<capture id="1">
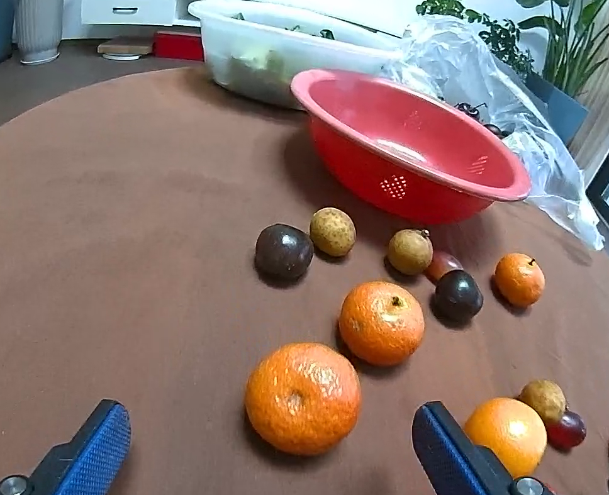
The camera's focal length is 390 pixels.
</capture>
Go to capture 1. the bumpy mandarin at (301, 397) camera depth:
11.7cm
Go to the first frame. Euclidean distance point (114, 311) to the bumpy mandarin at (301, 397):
9.5cm
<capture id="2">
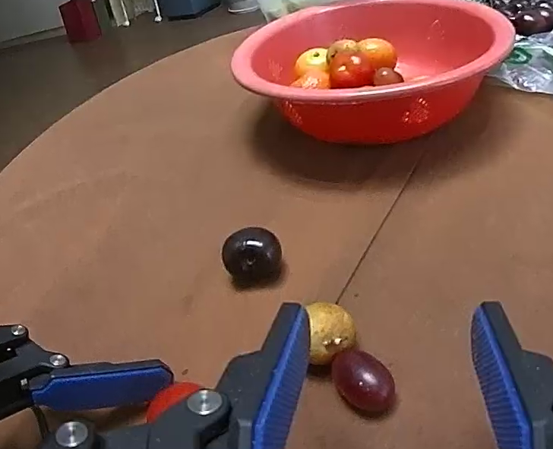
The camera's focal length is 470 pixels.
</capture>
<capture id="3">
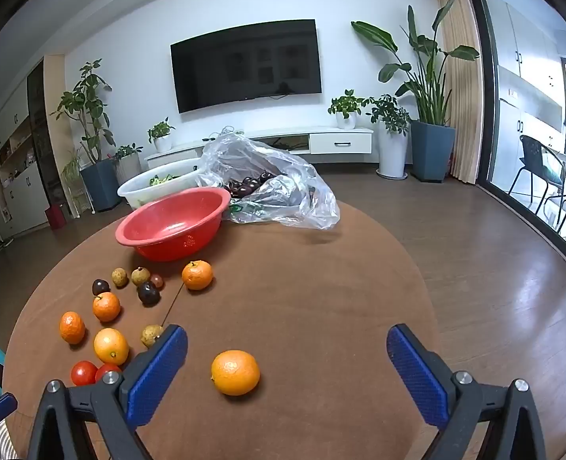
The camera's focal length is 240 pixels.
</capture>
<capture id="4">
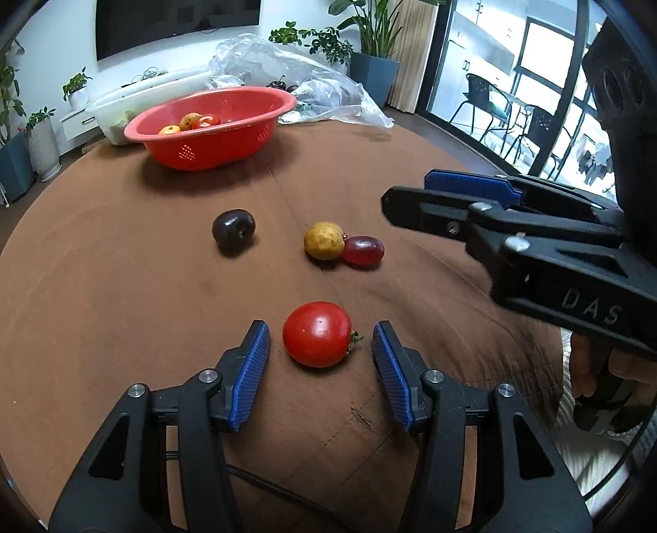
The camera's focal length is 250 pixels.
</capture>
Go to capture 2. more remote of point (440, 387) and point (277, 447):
point (440, 387)
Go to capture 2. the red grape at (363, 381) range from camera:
15.9cm
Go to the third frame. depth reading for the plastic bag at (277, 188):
41.2cm
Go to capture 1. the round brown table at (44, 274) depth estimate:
16.0cm
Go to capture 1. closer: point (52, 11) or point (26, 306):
point (26, 306)
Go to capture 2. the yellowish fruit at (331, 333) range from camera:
17.1cm
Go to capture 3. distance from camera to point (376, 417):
12.6cm
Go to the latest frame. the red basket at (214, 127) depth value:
16.7cm
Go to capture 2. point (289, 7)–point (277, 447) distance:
40.0cm
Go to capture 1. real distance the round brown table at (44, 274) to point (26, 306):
2.1cm
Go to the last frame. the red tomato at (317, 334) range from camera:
10.7cm
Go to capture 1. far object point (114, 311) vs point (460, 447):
point (114, 311)
